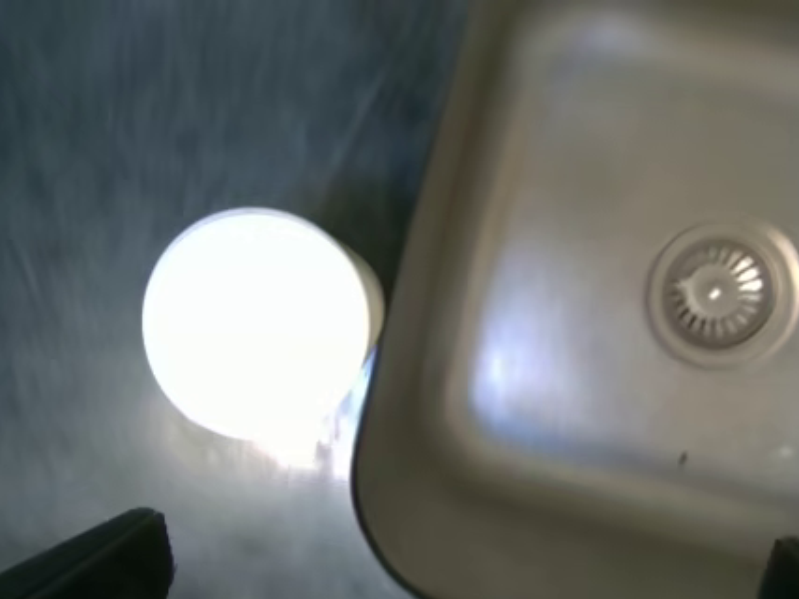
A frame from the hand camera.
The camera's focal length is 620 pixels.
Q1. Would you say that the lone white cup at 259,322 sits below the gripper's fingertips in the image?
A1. No.

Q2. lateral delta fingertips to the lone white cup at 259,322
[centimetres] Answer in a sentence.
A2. For the fingers to line up with the lone white cup at 259,322, the hand should shift 7.1 cm to the left.

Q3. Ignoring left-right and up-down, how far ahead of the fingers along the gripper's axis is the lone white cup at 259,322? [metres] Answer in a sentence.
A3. For the fingertips to be even with the lone white cup at 259,322, the arm must advance 0.111 m.

